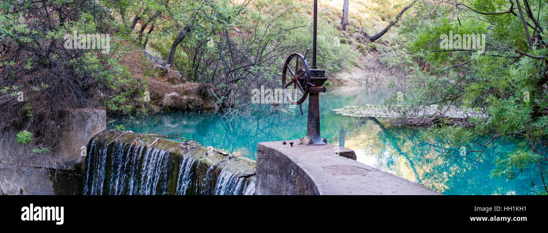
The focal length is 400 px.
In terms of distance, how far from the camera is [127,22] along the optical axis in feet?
32.6

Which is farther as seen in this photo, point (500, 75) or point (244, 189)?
point (244, 189)

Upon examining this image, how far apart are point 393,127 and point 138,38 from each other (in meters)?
7.96

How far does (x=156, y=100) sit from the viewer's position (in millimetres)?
13766

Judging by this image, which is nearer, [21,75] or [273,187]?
[273,187]

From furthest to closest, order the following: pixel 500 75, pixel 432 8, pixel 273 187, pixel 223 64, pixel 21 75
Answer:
pixel 223 64 > pixel 432 8 > pixel 21 75 > pixel 273 187 > pixel 500 75

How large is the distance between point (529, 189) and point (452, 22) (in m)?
4.64

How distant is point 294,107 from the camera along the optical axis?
1742 centimetres

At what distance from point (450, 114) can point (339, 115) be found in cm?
427

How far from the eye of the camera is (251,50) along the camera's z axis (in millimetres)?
13859

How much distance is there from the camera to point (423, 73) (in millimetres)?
11711

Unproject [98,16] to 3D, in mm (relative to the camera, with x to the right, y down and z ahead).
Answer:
(-3563, -2027, 8156)

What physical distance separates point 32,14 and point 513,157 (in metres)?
7.57

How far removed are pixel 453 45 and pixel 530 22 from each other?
0.69 m

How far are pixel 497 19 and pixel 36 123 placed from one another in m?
7.18

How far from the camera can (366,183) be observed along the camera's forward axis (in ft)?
11.1

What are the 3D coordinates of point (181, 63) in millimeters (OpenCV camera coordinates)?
(-3633, -2087, 15891)

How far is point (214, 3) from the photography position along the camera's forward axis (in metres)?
12.9

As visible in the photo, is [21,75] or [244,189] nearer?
[244,189]

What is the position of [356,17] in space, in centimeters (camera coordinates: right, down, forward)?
(835, -996, 4059)

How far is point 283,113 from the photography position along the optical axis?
15.2 meters

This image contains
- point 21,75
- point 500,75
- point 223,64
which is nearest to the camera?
point 500,75

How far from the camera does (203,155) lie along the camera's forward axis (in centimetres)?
651
